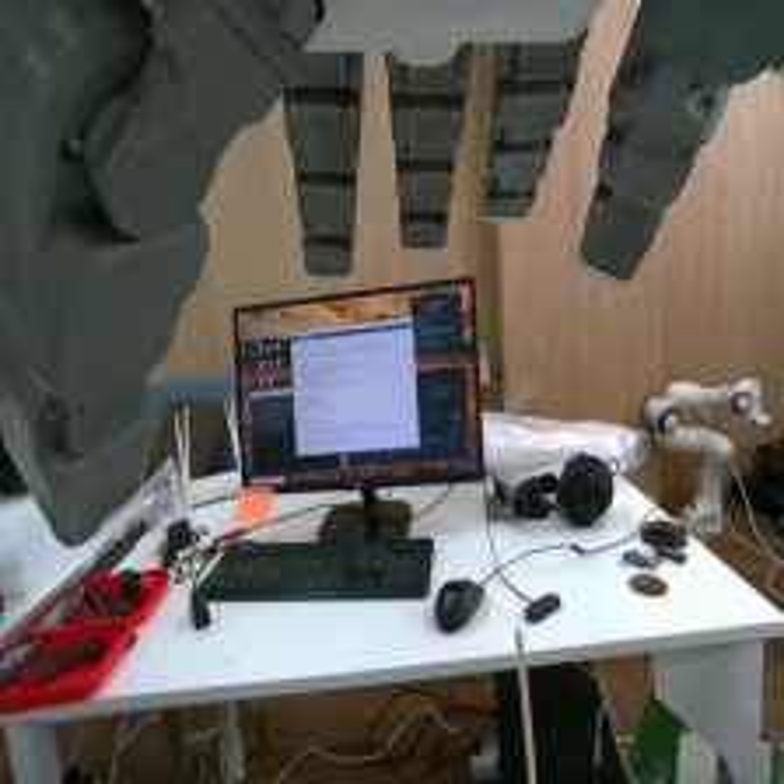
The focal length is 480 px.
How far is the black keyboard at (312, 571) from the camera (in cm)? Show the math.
Physical size ≈ 42.1 cm
Opposite edges: (211, 573), (428, 569)
Apparent size = sqrt((428 - 211)^2 + (573 - 569)^2) = 217 px
Distance = focal length * physical size / apparent size = 480 * 42.1 / 217 = 93.1 cm
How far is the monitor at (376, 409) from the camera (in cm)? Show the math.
Physical size ≈ 51.8 cm
Opposite edges: (239, 418), (476, 404)
Apparent size = sqrt((476 - 239)^2 + (418 - 404)^2) = 237 px
Distance = focal length * physical size / apparent size = 480 * 51.8 / 237 = 104.9 cm
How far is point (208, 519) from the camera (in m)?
1.19
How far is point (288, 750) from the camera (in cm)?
157.9
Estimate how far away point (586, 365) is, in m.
2.49
